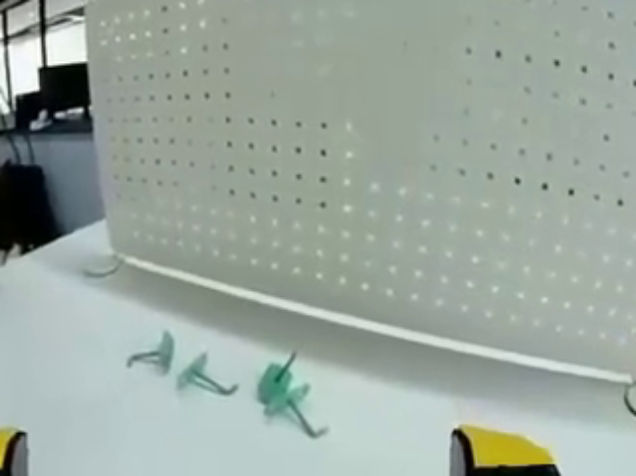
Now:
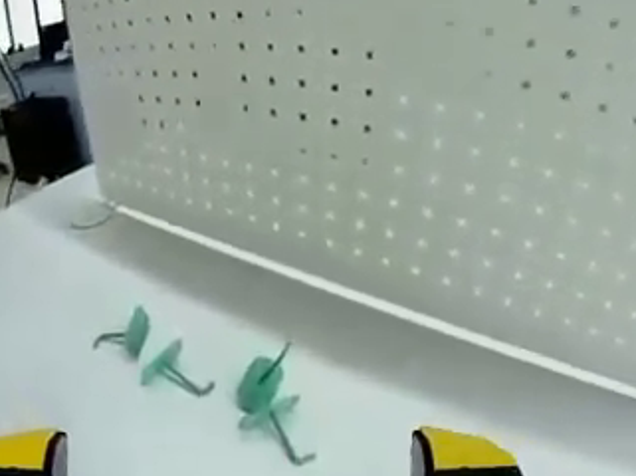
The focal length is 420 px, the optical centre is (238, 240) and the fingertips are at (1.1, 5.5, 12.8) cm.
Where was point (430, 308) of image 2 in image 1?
[403, 321]
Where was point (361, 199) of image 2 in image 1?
[344, 237]
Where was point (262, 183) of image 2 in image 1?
[262, 231]
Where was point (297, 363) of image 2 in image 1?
[302, 367]
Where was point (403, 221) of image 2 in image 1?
[378, 252]
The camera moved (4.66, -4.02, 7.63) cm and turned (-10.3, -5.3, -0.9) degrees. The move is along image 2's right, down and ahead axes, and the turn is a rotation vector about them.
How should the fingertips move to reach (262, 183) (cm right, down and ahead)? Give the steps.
Match in image 1: (262, 231)
Lens distortion: small
Corrected for the turn = (262, 231) rotated by (10.3, 5.3, 0.9) degrees = (303, 155)
Parallax in x = 303 − 262 = 41 px
Pixels from centre = 303 − 238 = 65 px
Depth = (focal length × move right − pixels from centre × move ahead) ÷ parallax = (420 × 4.66 − 65 × 7.63) ÷ 41 = (1957.2 − 495.95) ÷ 41 = 1461.25 ÷ 41 = 35.6 cm
Right of the camera = (x − centre x) × depth ÷ focal length = (262 − 238) × 35.6 ÷ 420 = 2.0 cm
Down from the camera = (y − centre y) × depth ÷ focal length = (183 − 240) × 35.6 ÷ 420 = -4.8 cm
From the fingertips = (right, down, depth) − fingertips = (2.0, -4.8, 35.6) − (1.1, 5.5, 12.8) = (0.9, -10.3, 22.8) cm
Would the fingertips close on that exact spot? no
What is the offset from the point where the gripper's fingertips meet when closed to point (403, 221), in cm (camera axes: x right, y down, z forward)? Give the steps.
Match in image 1: (378, 252)
Lens distortion: small
Corrected for the turn = (378, 252) rotated by (10.3, 5.3, 0.9) degrees = (425, 178)
Parallax in y = 178 − 221 = -43 px
Pixels from centre = 178 − 240 = -62 px
Depth = (focal length × move down − pixels from centre × move ahead) ÷ parallax = (420 × (-4.02) − (-62) × 7.63) ÷ (-43) = (-1688.4 − (-473.06)) ÷ (-43) = -1215.34 ÷ (-43) = 28.3 cm
Right of the camera ≈ 11.8 cm
Down from the camera ≈ -1.4 cm
From the fingertips = (right, down, depth) − fingertips = (11.8, -1.4, 28.3) − (1.1, 5.5, 12.8) = (10.7, -6.9, 15.5) cm
Would the fingertips close on that exact spot? no
